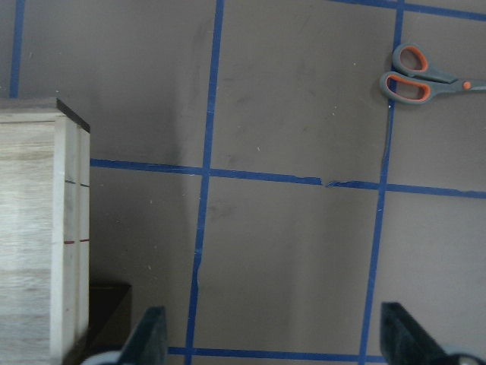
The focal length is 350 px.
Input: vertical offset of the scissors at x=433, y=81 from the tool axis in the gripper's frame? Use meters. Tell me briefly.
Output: Around 0.161 m up, I think.
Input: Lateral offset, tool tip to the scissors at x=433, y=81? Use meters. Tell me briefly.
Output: Around 0.238 m right.
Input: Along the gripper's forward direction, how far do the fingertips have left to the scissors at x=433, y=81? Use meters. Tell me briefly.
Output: Around 0.333 m forward.
